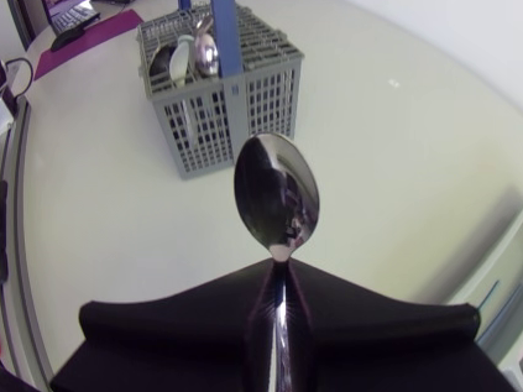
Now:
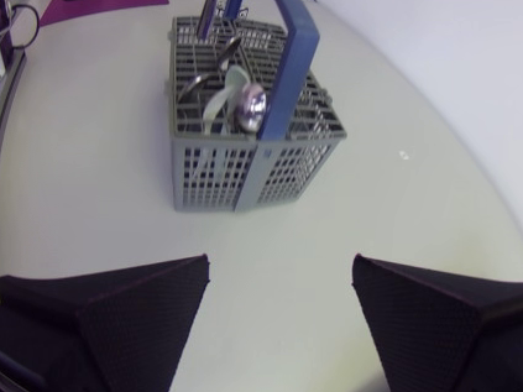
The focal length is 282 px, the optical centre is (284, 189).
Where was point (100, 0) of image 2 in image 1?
[84, 41]
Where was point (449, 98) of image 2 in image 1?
[431, 25]
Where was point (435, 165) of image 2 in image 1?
[432, 85]
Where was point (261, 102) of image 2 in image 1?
[211, 48]
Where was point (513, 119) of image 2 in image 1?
[496, 23]
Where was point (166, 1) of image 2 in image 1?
[141, 22]
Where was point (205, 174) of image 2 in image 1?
[193, 130]
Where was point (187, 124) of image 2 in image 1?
[160, 87]
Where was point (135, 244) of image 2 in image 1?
[150, 214]
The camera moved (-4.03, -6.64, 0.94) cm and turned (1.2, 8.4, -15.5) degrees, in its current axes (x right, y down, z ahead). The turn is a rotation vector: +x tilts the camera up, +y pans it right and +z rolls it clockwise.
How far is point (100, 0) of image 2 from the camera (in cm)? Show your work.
Match in image 1: (84, 41)
Lens distortion: too large to triangulate
Estimated depth ≈ 48.9 cm
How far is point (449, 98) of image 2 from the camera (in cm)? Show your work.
Match in image 1: (431, 25)
Lens distortion: too large to triangulate
Estimated depth ≈ 60.1 cm
